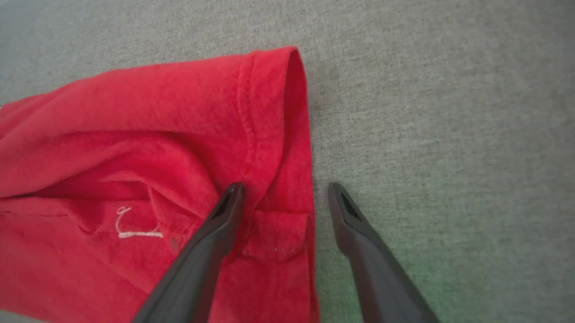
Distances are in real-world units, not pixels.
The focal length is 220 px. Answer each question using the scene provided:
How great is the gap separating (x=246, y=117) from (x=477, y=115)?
0.320 feet

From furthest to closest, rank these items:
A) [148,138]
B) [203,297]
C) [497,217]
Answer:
[148,138]
[497,217]
[203,297]

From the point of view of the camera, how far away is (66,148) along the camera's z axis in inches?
4.53

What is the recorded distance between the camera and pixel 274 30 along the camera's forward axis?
0.121m

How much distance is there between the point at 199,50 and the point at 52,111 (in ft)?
0.263

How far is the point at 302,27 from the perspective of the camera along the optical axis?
0.385 ft

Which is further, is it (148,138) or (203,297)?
(148,138)

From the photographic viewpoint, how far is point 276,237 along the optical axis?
0.096 metres

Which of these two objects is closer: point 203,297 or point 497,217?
point 203,297

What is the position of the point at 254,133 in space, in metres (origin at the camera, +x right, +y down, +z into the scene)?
(-0.013, -0.011, 0.095)

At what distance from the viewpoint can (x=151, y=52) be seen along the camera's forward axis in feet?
0.454

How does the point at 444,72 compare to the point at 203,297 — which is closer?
the point at 203,297

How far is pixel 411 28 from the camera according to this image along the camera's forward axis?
10.5cm

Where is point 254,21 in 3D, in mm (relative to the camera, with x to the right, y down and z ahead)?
(-17, -79, 125)

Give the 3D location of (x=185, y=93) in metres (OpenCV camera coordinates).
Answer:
(-0.039, -0.027, 0.087)

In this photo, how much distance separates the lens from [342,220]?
0.271 ft

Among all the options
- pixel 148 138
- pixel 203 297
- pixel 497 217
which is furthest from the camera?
pixel 148 138

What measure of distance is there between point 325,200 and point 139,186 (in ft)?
0.311

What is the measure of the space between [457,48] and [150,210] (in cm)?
16.6

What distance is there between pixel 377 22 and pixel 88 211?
0.585 ft

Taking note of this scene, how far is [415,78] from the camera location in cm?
10.0

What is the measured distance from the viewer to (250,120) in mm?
90

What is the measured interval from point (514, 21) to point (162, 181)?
0.182 m
